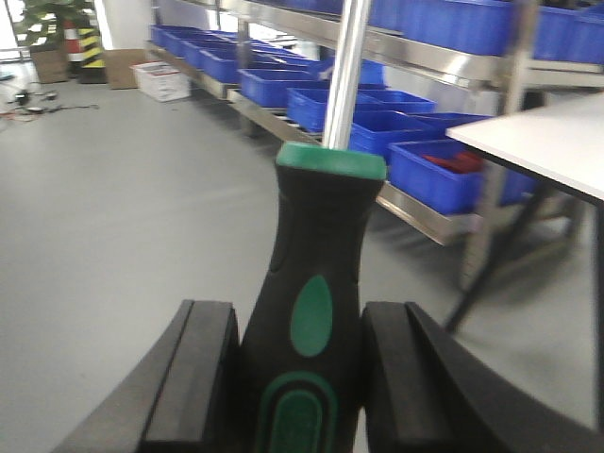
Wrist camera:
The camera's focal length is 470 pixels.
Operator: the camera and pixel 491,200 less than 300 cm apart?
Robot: yes
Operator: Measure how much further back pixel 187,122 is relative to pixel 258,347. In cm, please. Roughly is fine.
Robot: 336
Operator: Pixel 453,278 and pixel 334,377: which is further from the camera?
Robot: pixel 453,278
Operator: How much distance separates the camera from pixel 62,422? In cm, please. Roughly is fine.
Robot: 130
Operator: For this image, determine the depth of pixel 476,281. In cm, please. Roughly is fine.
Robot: 142
